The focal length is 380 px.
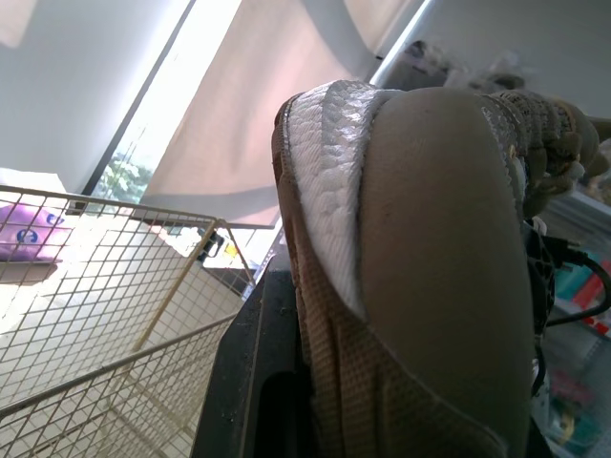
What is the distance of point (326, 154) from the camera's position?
7.3 centimetres

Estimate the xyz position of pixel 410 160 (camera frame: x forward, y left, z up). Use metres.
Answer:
(0.070, -0.019, 0.012)

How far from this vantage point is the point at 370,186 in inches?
2.71

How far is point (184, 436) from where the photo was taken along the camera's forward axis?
1.062 feet

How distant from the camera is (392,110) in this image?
0.082 metres

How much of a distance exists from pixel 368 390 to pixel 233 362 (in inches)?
0.97

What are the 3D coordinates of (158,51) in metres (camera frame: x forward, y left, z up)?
(0.987, 0.399, 0.469)

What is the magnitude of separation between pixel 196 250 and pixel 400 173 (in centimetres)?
26.3

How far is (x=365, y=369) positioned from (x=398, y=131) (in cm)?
4.7

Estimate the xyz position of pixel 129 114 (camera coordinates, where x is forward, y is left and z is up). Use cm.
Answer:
(101.2, 48.7, 30.9)

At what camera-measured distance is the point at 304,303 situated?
2.57 inches

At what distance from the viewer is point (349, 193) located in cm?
6.8

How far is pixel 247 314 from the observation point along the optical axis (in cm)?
7.4

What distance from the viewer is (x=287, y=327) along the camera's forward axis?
67 mm

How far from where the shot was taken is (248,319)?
72 millimetres

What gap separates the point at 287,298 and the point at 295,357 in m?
0.011
